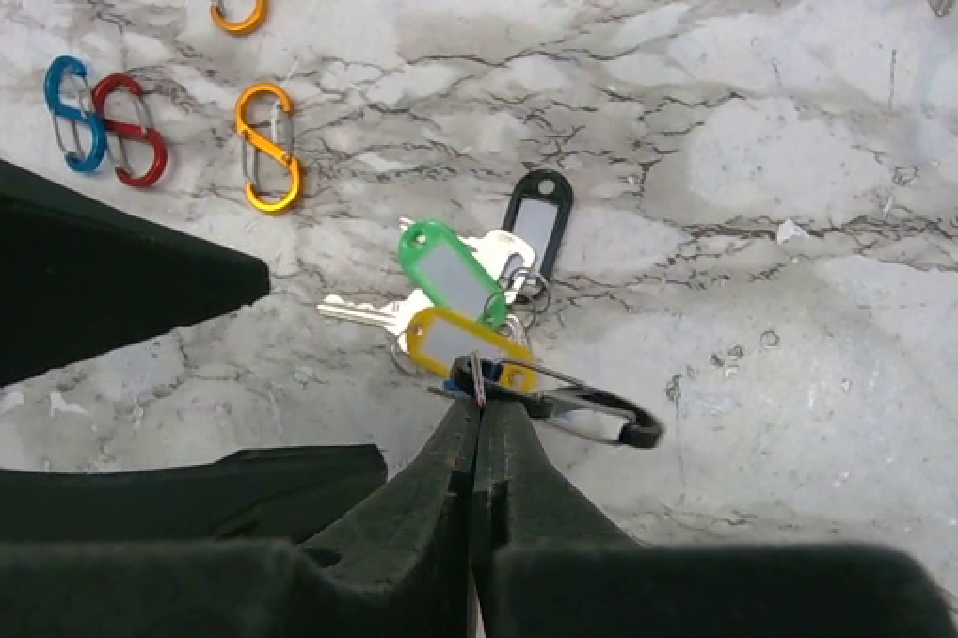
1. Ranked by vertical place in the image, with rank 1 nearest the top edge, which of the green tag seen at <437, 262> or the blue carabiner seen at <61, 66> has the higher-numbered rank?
the green tag
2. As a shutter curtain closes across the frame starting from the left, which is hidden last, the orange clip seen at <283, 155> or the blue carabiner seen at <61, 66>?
the orange clip
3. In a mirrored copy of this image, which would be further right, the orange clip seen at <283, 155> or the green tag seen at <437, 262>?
the orange clip
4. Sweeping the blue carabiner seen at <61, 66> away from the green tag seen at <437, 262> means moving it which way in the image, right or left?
left
